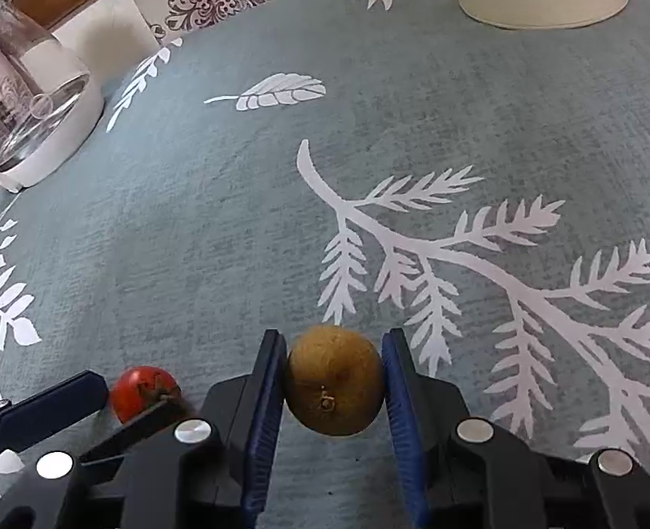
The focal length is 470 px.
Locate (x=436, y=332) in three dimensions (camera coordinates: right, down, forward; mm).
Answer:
(35, 22, 144)

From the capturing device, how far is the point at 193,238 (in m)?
0.225

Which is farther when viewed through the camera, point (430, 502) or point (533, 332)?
point (533, 332)

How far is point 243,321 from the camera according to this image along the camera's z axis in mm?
181

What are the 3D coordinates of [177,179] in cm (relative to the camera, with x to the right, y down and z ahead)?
(-8.9, -5.0, 26.6)

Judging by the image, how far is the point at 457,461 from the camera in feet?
0.242

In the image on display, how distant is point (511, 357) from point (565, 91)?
134 millimetres

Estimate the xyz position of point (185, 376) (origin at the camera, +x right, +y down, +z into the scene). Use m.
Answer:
(-0.055, 0.045, 0.176)

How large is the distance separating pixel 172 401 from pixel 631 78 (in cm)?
24.2

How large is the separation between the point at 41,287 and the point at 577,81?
332mm

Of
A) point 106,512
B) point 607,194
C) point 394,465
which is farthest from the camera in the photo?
point 607,194

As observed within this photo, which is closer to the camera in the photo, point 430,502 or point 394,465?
point 430,502

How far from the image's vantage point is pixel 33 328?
0.788 ft

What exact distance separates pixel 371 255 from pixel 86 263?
0.182 m

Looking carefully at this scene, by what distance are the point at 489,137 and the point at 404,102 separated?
2.18 inches

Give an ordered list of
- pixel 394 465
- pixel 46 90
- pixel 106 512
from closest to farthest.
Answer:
pixel 106 512 < pixel 394 465 < pixel 46 90

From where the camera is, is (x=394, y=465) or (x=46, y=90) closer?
(x=394, y=465)

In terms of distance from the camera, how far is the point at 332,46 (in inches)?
11.62

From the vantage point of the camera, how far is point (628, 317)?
0.119m

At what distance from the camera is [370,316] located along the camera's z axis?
15.7cm

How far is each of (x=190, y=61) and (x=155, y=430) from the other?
0.360m

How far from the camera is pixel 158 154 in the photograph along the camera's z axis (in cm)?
29.6

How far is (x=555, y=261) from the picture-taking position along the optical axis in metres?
0.141
